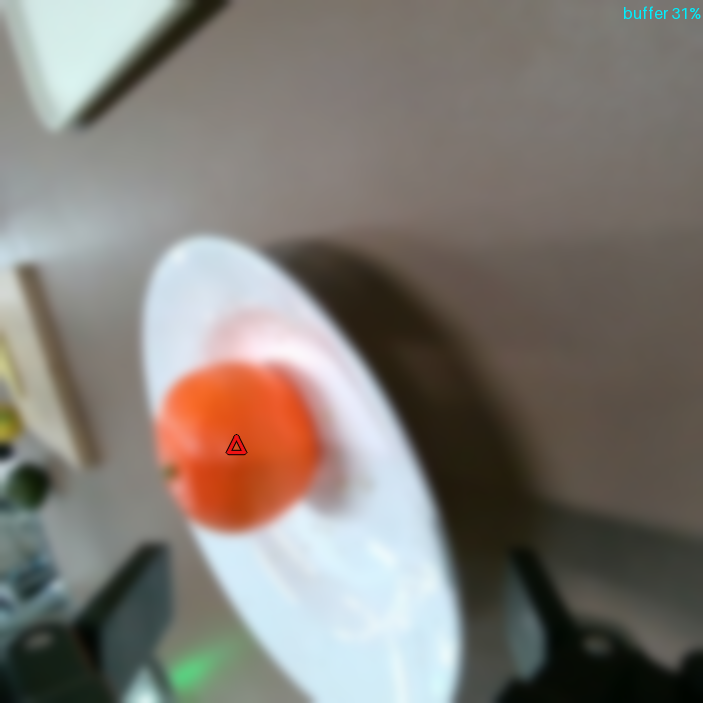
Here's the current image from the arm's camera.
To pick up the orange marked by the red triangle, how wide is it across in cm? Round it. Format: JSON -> {"value_cm": 7}
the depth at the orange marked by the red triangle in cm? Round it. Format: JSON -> {"value_cm": 22}
